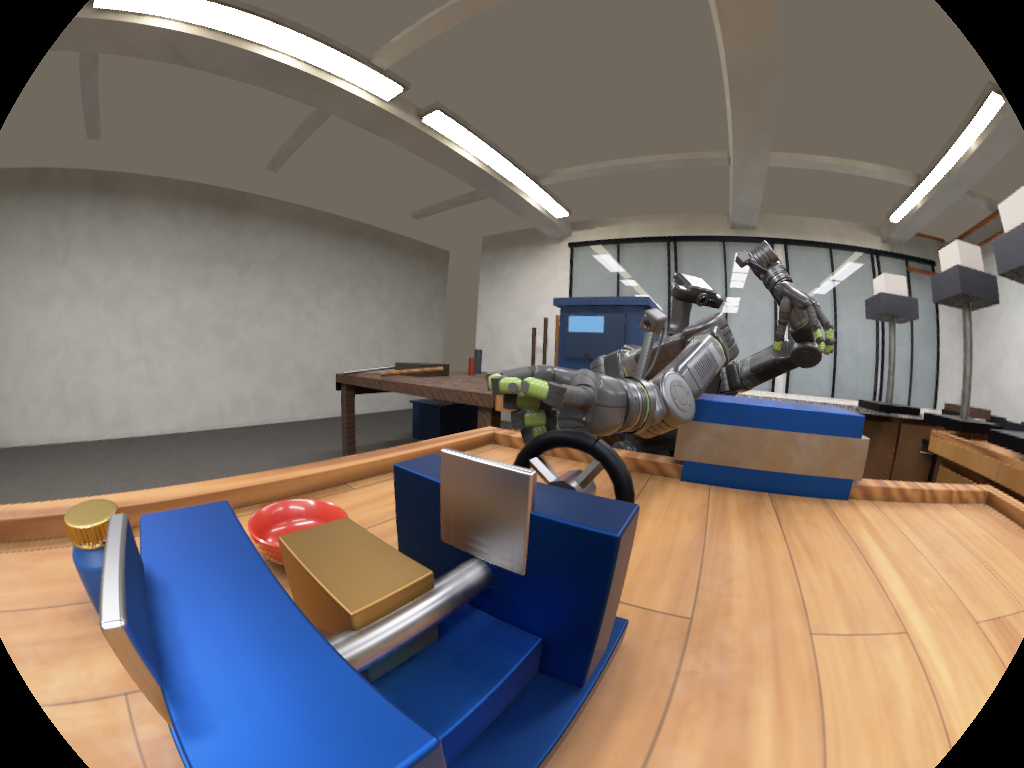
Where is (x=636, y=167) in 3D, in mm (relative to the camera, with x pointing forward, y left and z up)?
(2989, -1320, 2296)

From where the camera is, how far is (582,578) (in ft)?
0.47

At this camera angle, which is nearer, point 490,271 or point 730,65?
point 730,65

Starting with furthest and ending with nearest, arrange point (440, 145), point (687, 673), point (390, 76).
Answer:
point (440, 145) > point (390, 76) > point (687, 673)

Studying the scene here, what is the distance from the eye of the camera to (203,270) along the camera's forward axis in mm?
3018

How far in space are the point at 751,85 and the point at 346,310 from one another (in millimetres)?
5802

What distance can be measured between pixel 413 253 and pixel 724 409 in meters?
6.54

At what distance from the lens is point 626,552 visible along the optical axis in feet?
0.50

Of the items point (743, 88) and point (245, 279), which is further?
point (245, 279)

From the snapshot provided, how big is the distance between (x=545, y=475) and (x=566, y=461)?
449mm

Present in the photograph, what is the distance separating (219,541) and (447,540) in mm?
128

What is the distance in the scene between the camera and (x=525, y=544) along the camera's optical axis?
0.16m

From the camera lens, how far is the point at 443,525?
0.19 metres

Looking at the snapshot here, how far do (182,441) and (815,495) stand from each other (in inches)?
194.92

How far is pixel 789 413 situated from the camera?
18.50 inches

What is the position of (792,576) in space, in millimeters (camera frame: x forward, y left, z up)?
(245, -307, -211)

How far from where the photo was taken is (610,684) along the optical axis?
0.539 ft

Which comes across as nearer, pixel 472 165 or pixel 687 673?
pixel 687 673

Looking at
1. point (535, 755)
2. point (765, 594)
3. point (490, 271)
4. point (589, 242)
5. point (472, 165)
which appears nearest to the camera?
point (535, 755)

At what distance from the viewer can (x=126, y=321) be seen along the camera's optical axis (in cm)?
218.1

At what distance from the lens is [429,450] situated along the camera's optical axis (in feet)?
2.14

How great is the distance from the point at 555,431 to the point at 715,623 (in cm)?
22.9

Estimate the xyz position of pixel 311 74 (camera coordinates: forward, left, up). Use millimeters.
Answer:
(1412, 1405, 2169)
